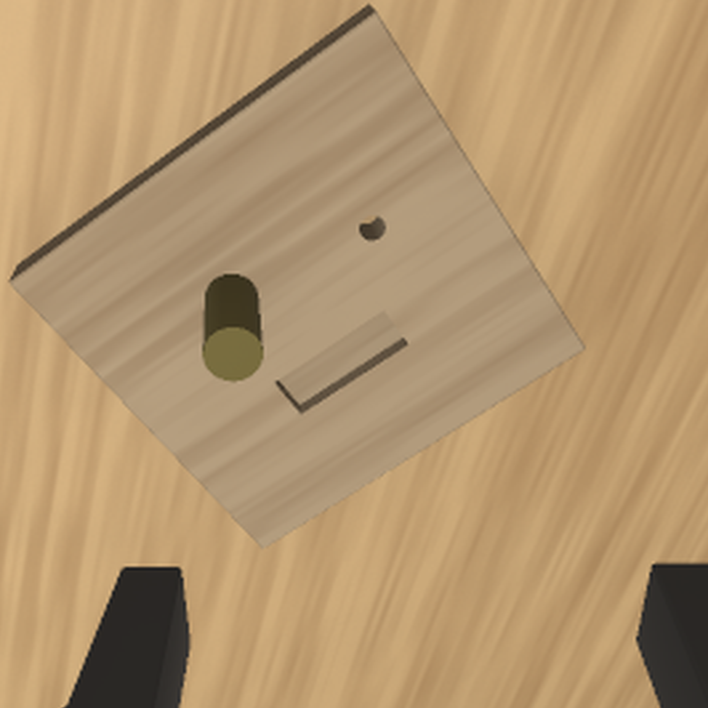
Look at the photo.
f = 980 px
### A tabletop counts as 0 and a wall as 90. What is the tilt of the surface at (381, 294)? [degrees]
0

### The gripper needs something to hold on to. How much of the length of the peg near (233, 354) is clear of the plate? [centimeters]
3

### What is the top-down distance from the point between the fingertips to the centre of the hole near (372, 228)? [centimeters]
2

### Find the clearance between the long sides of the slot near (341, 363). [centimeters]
1

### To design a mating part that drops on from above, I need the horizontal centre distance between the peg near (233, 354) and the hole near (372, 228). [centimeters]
4

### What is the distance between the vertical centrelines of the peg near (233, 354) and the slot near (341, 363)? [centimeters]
3

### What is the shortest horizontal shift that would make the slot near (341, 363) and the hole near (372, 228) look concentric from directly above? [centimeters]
3

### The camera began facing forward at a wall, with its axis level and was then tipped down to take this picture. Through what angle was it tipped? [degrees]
62

